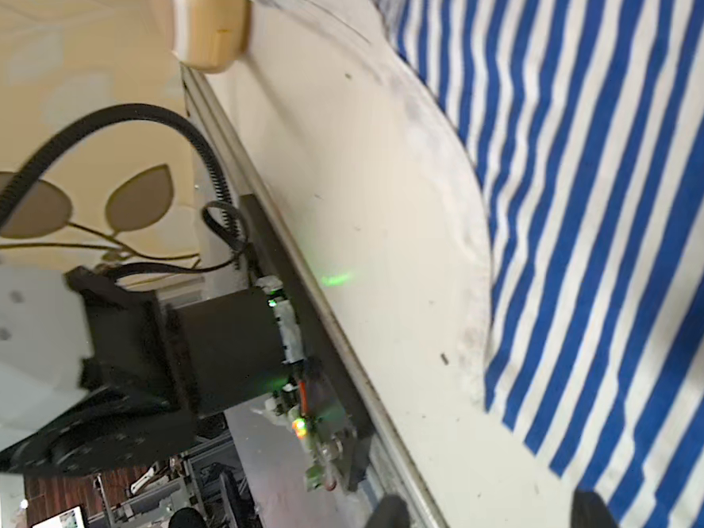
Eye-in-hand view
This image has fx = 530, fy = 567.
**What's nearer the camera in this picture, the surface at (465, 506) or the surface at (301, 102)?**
surface at (465, 506)

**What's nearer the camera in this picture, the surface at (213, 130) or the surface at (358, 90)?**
surface at (358, 90)

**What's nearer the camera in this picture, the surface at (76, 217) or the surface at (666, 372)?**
surface at (666, 372)

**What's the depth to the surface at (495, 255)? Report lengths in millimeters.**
160

